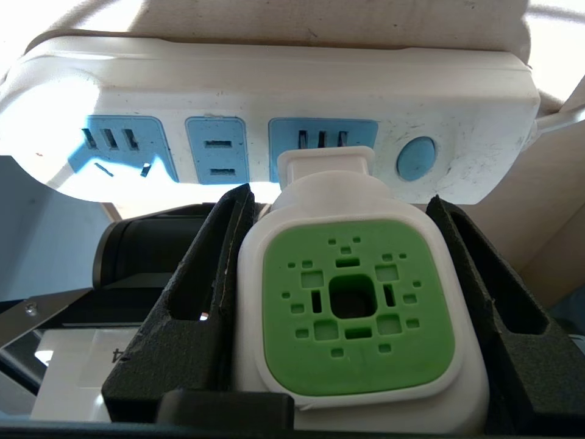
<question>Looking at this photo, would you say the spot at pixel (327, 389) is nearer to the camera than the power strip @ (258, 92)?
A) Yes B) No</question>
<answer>A</answer>
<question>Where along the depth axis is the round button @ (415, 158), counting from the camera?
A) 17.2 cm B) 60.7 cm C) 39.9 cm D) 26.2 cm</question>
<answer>A</answer>
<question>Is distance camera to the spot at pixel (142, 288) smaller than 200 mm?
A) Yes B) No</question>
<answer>B</answer>
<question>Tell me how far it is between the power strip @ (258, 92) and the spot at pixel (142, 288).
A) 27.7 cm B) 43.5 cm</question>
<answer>A</answer>
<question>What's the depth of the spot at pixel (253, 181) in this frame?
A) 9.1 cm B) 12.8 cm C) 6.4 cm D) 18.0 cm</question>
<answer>D</answer>
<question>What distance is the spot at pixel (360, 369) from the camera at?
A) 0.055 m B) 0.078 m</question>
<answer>B</answer>
